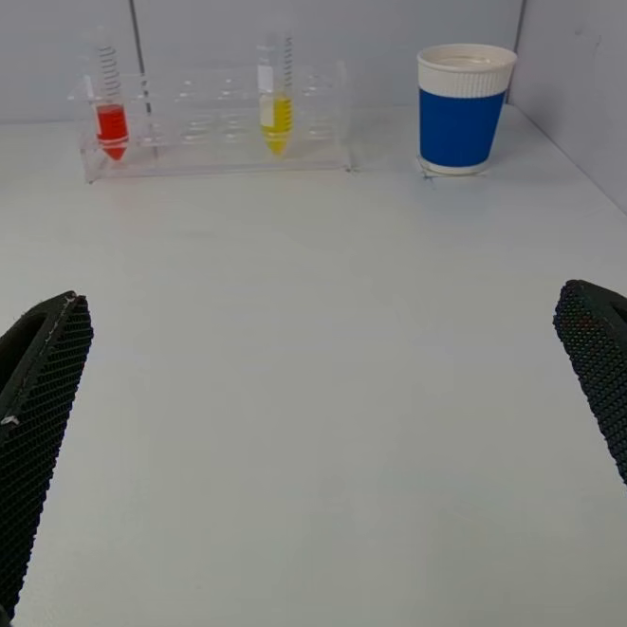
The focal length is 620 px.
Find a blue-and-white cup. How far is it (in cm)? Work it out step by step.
Pixel: (463, 135)
Edge pixels: (467, 44), (467, 174)
Apparent size = 174 - 44 = 130 px
Actual size ~ 11.0 cm
Depth = focal length * actual size / apparent size = 620 * 11.0 / 130 = 52.5 cm
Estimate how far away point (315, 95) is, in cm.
62.9
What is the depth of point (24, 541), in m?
0.091
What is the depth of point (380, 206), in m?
0.487
